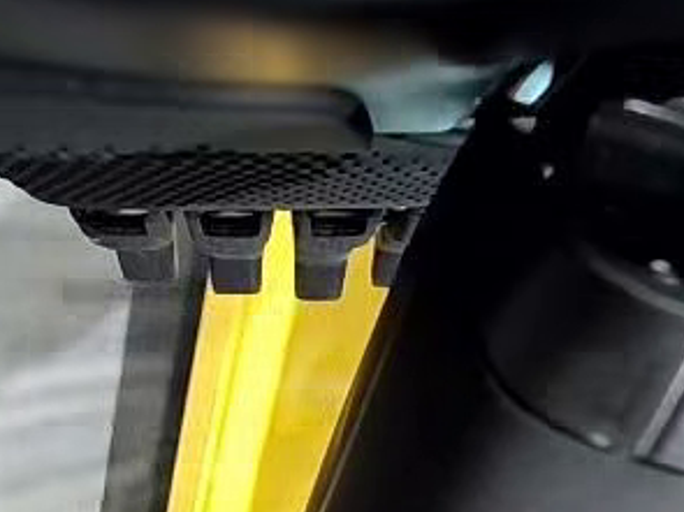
Question: Distance from the surface at (x=256, y=237) to the surface at (x=450, y=1)?
Answer: ~12 centimetres

Question: Please give distance of the surface at (x=135, y=144) from the surface at (x=175, y=432).
Answer: ~96 centimetres

Question: is the surface at (x=226, y=364) behind the surface at (x=256, y=237) depth-wise
Reply YES or NO.
Answer: YES

Question: From where the camera is, is the surface at (x=175, y=432) the more distant one compared to the surface at (x=450, y=1)? Reply YES or NO.
Answer: YES

Question: What is the depth value of the surface at (x=592, y=279)?
Answer: ~5 centimetres

Question: depth of the surface at (x=202, y=406)
Answer: ~74 centimetres

Question: The surface at (x=135, y=144) closer than 20 centimetres to the lens? Reply YES or NO.
Answer: YES

Question: Let me check the distance from the surface at (x=226, y=364) to the surface at (x=592, y=279).
Answer: ~70 centimetres

